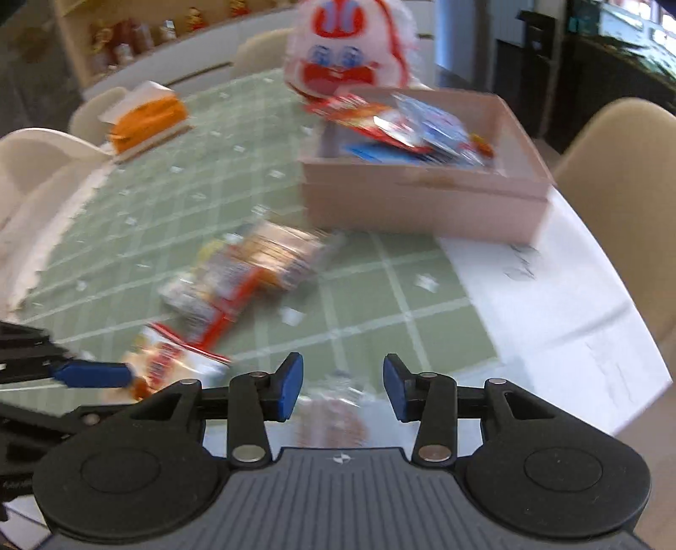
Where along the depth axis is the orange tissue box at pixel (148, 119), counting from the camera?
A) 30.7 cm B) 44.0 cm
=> B
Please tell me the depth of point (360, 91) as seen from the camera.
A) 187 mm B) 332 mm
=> B
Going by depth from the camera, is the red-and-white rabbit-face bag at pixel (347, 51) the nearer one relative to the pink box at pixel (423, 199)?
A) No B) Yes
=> A
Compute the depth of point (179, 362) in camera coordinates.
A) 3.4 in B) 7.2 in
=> B
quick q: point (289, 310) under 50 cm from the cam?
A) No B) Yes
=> B
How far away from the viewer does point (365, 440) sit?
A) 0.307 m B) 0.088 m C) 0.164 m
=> C
